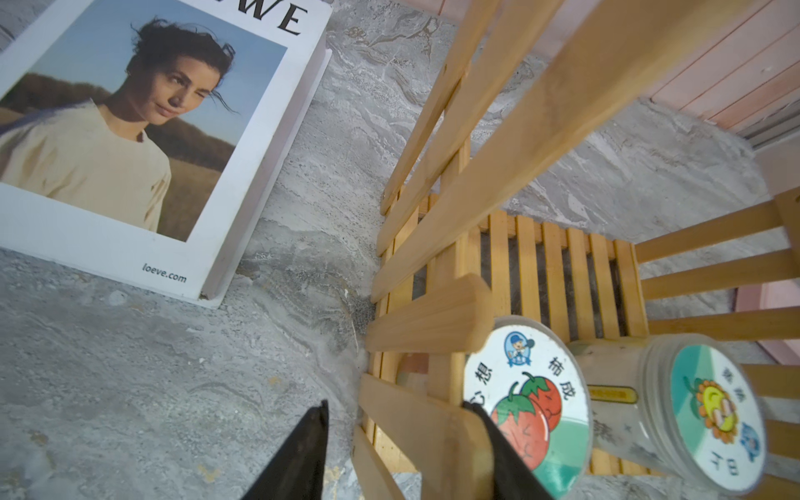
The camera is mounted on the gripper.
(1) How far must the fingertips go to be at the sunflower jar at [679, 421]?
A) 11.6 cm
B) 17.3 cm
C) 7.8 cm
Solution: B)
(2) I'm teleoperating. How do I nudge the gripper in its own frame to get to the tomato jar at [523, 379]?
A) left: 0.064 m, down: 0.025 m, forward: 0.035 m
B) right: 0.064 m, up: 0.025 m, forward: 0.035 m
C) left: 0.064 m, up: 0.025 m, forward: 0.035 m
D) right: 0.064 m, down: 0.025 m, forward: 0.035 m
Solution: D)
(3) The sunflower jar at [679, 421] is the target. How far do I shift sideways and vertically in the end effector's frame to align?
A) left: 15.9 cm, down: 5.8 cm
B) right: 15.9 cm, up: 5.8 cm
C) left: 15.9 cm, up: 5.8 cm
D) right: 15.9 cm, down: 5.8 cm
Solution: D)
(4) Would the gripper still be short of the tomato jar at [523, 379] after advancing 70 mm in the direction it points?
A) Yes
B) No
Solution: B)
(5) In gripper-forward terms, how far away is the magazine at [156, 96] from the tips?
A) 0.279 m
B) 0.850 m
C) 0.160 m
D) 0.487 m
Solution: C)
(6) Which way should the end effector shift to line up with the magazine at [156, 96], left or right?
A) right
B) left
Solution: B)
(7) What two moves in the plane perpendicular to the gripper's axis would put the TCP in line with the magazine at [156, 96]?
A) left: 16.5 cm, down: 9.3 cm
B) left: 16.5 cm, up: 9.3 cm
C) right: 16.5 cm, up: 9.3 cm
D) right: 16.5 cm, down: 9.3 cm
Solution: B)
